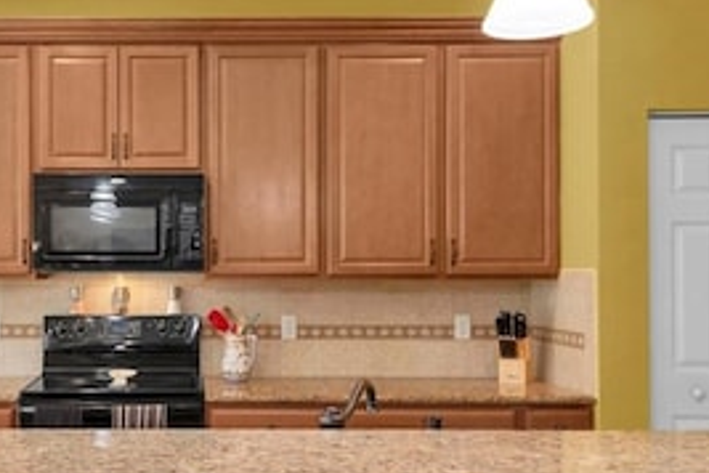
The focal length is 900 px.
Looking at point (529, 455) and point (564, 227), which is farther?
point (564, 227)

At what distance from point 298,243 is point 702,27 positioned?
175cm

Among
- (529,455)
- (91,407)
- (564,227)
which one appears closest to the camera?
(529,455)

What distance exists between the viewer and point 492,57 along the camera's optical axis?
396cm

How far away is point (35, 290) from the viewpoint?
391 cm

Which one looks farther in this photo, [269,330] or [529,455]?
[269,330]

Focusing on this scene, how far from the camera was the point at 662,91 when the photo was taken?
3744mm

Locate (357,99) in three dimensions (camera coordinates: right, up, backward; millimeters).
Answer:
(-7, 570, -3868)

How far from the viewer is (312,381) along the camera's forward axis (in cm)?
399

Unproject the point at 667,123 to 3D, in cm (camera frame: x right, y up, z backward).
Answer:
(118, 43, -379)

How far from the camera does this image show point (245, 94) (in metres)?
3.78

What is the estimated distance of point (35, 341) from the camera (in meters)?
3.90

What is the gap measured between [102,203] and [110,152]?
220 millimetres

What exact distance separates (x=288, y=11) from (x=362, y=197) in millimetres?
939

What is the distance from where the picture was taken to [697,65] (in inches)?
149

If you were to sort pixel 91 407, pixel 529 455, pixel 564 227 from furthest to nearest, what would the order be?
pixel 564 227 → pixel 91 407 → pixel 529 455

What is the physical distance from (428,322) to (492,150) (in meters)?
0.83

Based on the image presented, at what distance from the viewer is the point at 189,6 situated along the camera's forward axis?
158 inches

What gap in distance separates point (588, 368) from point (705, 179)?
33.9 inches

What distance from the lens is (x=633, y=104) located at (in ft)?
12.2

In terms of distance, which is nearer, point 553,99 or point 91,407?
point 91,407

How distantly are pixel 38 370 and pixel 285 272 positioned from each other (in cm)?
122

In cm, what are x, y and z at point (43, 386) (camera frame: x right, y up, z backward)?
(-126, -61, -351)
